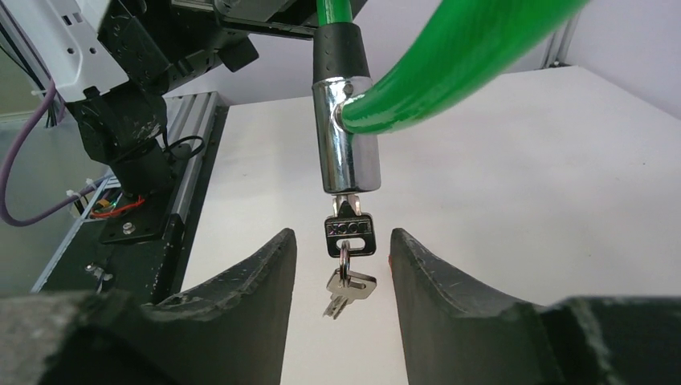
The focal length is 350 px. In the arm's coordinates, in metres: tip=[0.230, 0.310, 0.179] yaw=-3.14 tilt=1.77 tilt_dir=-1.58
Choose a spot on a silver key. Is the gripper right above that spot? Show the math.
Silver key: pixel (358, 290)
Where the gripper would land: (341, 234)
Gap right in the image ≈ 0.006 m
Gap up in the image ≈ -0.030 m
Image right, in the arm's axes = (cos(yaw), sin(yaw)) = (cos(-3.14), sin(-3.14)) = (-1.000, -0.002)
Image up, in the arm's axes = (-sin(yaw), cos(yaw)) = (0.002, -1.000)
Move = gap right × image right + gap up × image up = 0.006 × (-1.000, -0.002) + (-0.030) × (0.002, -1.000) = (-0.006, 0.030) m
Target = tip + move = (0.230, 0.310) + (-0.006, 0.030) = (0.224, 0.340) m
Distance to move = √((-0.006)² + 0.030²) = 0.031 m
Lined up (within 0.02 m)? 0.031 ≥ 0.02, so no
